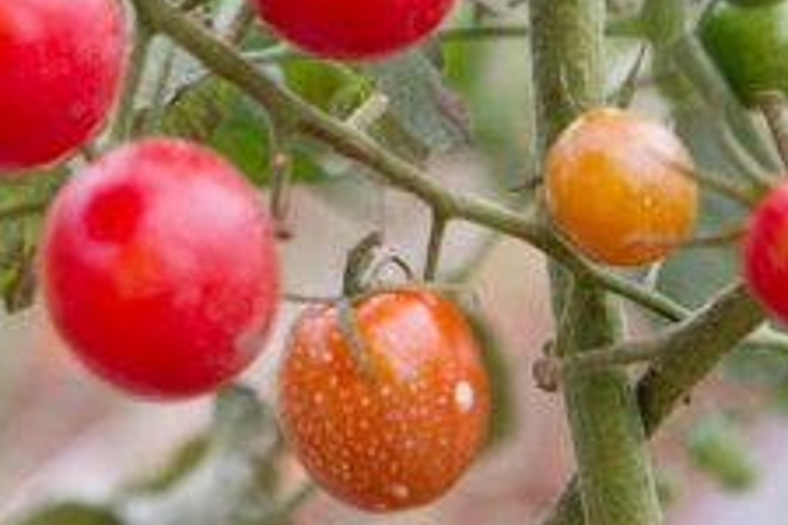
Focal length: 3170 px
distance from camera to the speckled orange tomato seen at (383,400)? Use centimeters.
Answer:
The speckled orange tomato seen at (383,400) sits about 36.9 cm away.
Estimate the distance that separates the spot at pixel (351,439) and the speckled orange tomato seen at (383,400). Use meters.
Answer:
It's about 0.008 m.
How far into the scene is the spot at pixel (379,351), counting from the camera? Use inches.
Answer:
Looks like 14.6 in.
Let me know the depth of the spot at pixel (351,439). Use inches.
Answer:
I'd estimate 14.7 in.
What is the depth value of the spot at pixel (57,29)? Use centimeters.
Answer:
32.5 cm.
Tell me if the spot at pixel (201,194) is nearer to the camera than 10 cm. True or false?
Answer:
false
